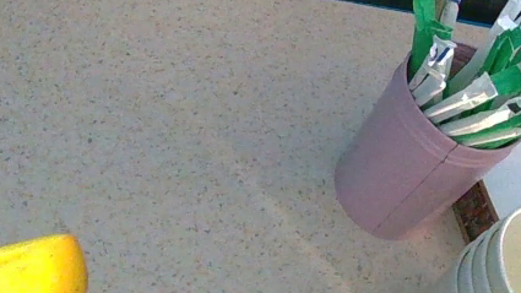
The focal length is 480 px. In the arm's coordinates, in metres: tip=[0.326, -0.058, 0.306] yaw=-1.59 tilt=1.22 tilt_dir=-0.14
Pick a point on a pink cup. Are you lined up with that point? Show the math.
Pink cup: pixel (406, 163)
Spot straight below the gripper: below the image
Offset right in the image ≈ 0.121 m
Offset up in the image ≈ 0.157 m
Image right, in the arm's axes = (cos(yaw), sin(yaw)) = (cos(-1.59), sin(-1.59)) = (-0.019, -1.000)
Image up, in the arm's axes = (-sin(yaw), cos(yaw)) = (1.000, -0.019)
Move = offset right * image right + offset up * image up = 0.121 * (-0.019, -1.000) + 0.157 * (1.000, -0.019) = (0.155, -0.124) m
Target = tip + move = (0.326, -0.058) + (0.155, -0.124) = (0.481, -0.182) m
Distance to move = sqrt(0.155^2 + (-0.124)^2) = 0.198 m
Lined up (within 0.02 m)? 0.198 >= 0.02, so no
